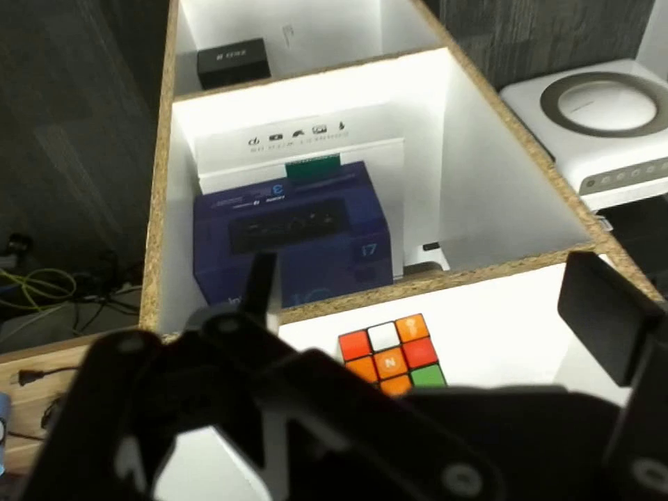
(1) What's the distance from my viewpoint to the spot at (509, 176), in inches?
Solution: roughly 16.6 inches
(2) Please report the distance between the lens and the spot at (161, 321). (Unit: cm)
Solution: roughly 33.5 centimeters
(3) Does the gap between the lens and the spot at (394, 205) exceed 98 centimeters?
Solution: no
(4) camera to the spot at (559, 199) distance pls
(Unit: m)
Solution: roughly 0.353 meters
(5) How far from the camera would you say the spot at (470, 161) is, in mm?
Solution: roughly 499 millimeters
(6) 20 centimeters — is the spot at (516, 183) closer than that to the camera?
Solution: no
